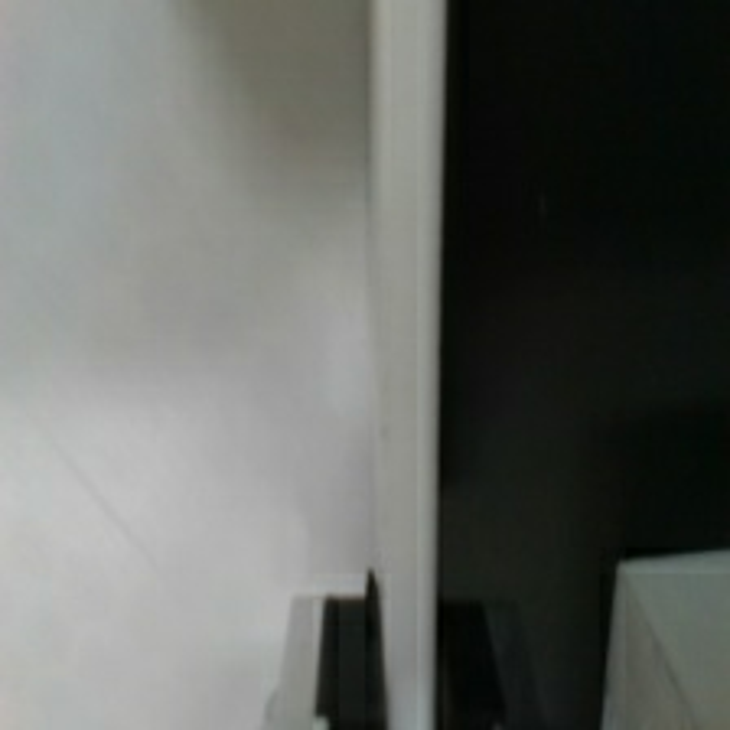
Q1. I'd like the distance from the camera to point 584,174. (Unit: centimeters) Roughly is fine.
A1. I'd estimate 9 cm.

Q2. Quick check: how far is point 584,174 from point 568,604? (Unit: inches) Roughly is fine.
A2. I'd say 2 in.

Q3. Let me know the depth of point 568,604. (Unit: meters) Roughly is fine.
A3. It's about 0.11 m away.

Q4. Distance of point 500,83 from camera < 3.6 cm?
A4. No.

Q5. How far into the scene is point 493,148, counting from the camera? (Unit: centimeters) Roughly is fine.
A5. The depth is 8 cm.

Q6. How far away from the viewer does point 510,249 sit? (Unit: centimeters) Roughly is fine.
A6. 9 cm, roughly.

